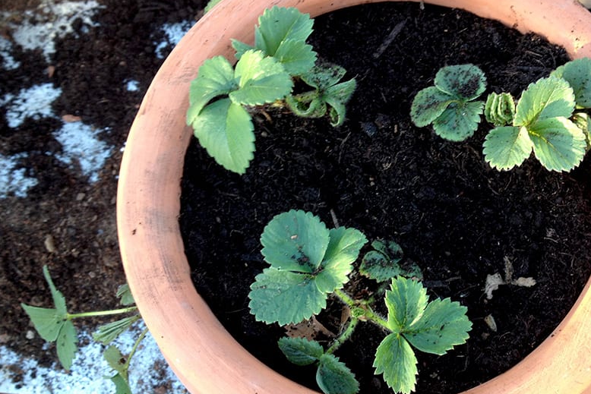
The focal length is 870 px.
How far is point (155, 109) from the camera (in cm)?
65.2
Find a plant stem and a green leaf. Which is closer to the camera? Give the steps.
Plant stem: pixel (102, 313), depth ~ 72.4 cm
Green leaf: pixel (285, 297), depth ~ 59.0 cm
Comparison: 59.0 < 72.4
Closer to the camera: green leaf
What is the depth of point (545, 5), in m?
0.67
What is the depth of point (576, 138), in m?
0.61
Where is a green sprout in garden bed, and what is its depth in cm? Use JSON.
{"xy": [327, 277], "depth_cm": 58.8}
